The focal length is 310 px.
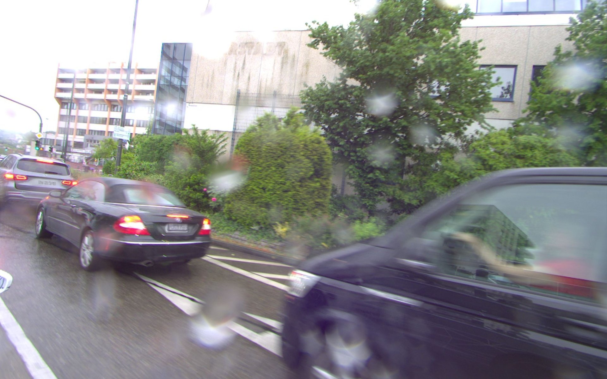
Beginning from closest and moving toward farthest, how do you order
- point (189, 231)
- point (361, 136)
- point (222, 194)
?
point (189, 231) → point (222, 194) → point (361, 136)

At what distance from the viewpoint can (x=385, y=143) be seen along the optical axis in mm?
12950

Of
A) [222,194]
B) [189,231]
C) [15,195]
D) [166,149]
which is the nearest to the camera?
[189,231]

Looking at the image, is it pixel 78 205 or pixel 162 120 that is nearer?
pixel 78 205

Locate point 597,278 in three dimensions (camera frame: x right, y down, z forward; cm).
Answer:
(163, 43, 174)

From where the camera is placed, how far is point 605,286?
1758 millimetres

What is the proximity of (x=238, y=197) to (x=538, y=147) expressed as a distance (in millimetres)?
9997

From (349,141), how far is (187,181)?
7453mm

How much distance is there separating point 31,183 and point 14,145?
1.03m

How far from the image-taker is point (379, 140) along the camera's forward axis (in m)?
13.6

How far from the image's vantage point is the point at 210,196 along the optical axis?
9556 mm

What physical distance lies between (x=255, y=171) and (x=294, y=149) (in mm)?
1289

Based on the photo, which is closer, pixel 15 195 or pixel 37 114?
pixel 15 195

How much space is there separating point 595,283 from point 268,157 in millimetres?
7390

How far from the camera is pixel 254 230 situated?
8.74 m

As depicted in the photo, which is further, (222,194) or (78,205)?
(222,194)

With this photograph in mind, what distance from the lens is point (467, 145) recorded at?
14193 mm

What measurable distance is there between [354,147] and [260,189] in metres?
6.71

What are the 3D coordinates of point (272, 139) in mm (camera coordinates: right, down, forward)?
(-878, -1522, 8480)

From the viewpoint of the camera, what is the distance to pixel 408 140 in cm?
1322

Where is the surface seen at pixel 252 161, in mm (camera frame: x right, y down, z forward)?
(-1473, -988, 8775)

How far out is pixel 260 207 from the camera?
8636 mm

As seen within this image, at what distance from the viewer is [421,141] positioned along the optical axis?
12998 millimetres
